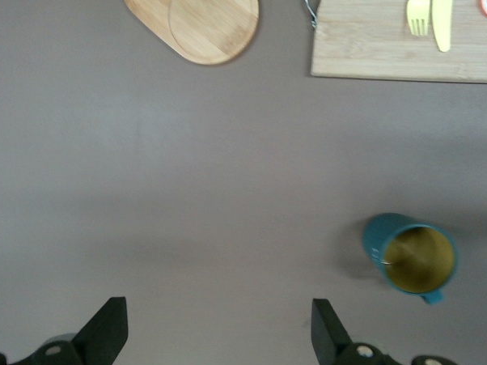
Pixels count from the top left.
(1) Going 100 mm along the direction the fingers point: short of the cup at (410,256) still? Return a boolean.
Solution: true
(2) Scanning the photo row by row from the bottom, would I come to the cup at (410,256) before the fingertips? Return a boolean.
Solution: false
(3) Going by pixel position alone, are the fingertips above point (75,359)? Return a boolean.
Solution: true
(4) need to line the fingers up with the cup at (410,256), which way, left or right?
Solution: right
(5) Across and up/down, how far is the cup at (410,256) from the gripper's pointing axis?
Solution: 244 mm to the right; 41 mm down
